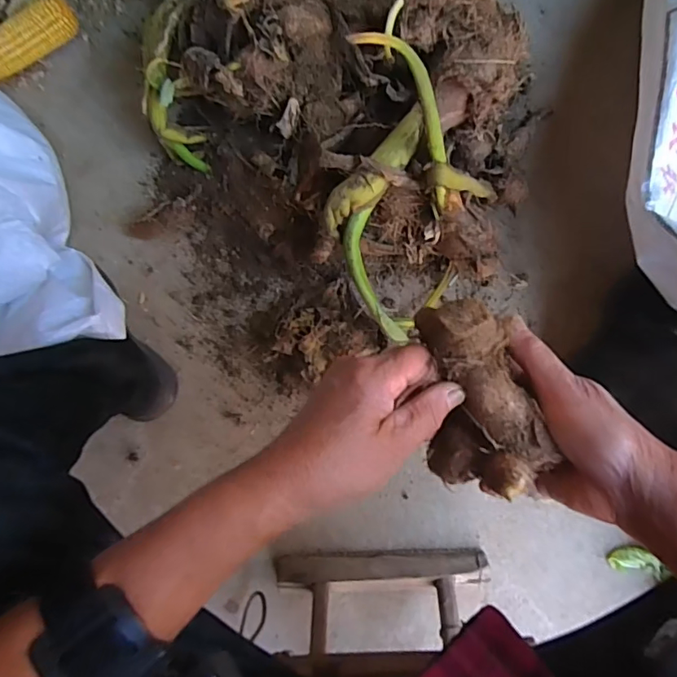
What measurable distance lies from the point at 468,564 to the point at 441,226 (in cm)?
41.6

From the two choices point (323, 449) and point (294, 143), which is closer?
point (323, 449)

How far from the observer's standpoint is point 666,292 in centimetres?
52.0

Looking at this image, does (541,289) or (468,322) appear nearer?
(468,322)

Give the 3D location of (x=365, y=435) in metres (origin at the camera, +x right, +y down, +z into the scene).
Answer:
(0.014, 0.047, 0.241)

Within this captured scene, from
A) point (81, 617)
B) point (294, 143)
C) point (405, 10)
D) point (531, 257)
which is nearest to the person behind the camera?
point (81, 617)

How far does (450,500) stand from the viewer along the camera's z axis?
0.636m

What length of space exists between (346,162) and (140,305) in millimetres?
335

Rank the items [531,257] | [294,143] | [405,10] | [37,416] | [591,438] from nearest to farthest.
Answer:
[591,438] < [37,416] < [405,10] < [294,143] < [531,257]

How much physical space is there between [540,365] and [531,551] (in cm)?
46.3

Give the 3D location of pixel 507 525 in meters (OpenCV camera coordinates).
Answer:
(0.222, 0.244, 0.633)

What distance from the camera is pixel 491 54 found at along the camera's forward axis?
19.86 inches

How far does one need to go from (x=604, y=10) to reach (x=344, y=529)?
29.68 inches

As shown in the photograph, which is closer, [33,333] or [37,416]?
[37,416]

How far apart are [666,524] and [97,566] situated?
10.69 inches

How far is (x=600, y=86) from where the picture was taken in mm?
600

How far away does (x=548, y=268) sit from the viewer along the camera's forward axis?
63.9cm

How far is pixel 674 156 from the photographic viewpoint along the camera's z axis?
0.503 m

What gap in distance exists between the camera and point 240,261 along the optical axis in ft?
2.157

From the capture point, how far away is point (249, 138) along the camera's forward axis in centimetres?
60.9

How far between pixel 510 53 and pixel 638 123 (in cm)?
16.4

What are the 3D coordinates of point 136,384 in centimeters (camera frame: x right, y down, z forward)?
(-21.7, 5.0, 55.7)

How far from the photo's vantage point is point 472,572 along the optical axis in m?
0.605
